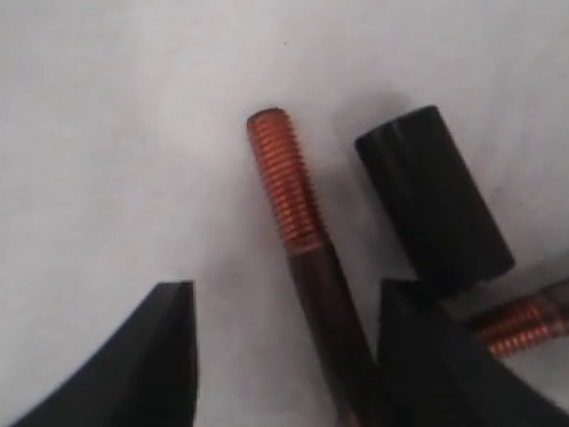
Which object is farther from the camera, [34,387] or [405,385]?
[34,387]

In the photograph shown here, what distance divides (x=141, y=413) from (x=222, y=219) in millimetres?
60

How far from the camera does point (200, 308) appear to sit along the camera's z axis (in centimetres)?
13.9

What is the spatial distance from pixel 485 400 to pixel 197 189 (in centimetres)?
7.4

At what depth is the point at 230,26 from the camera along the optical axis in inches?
5.48

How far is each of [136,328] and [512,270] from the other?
76 millimetres

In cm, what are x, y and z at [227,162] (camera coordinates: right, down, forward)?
(-1.1, -1.0, 13.9)

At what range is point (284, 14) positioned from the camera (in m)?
0.139

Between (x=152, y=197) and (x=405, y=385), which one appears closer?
(x=405, y=385)

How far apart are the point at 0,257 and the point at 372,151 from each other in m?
0.076

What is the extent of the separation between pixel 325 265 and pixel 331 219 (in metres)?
0.012

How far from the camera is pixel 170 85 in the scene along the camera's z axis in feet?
0.457

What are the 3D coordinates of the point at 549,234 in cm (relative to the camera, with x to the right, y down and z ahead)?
(5.1, 0.4, 13.8)

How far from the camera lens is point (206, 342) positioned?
139 mm

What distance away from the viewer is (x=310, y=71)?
139 mm

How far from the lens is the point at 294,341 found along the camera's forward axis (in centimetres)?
13.9

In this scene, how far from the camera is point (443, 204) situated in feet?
0.406

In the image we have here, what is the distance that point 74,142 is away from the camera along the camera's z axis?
5.49 inches

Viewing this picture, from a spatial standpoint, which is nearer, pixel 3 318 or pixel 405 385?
pixel 405 385

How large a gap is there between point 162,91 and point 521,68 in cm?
7.2

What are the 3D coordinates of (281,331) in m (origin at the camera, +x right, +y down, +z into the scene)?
(-0.001, 0.023, 0.139)
